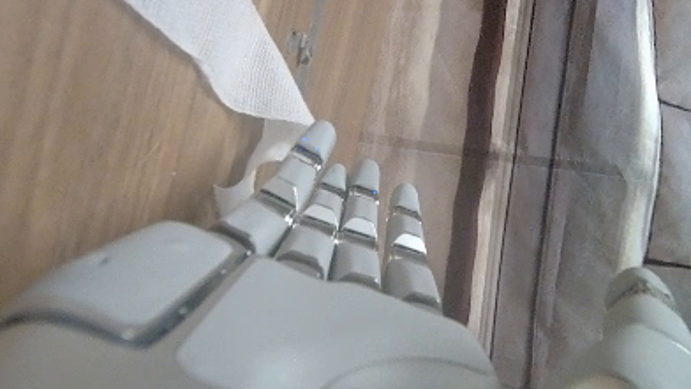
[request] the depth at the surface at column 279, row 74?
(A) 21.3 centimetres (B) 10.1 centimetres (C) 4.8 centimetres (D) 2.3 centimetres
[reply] A
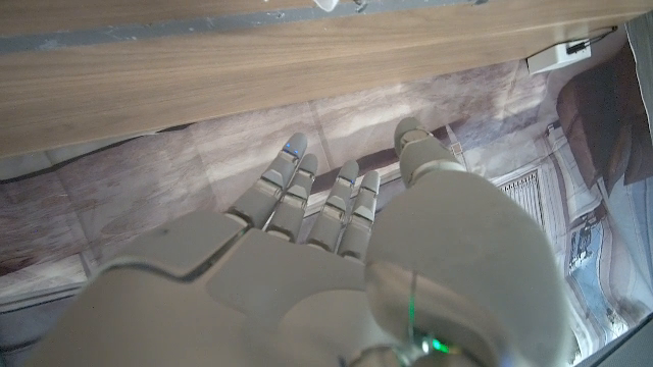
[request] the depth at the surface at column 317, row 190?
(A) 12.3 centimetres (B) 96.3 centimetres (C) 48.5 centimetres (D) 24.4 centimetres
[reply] C
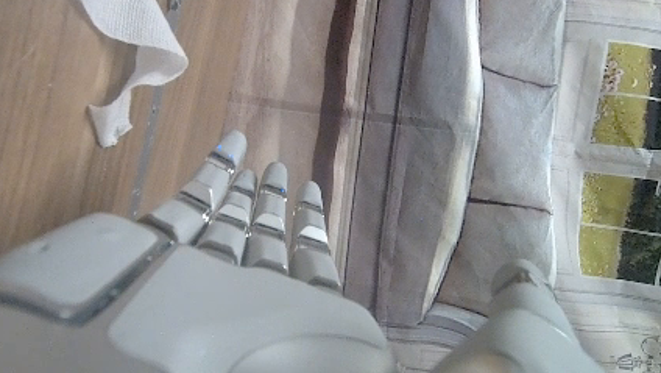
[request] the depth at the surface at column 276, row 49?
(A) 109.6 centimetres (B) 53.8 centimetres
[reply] B
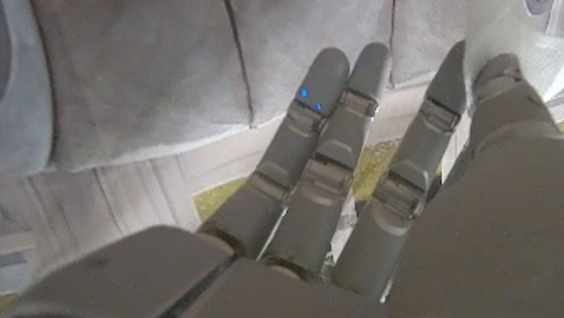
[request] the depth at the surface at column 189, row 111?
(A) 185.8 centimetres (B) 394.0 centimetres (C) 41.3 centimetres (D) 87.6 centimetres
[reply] C
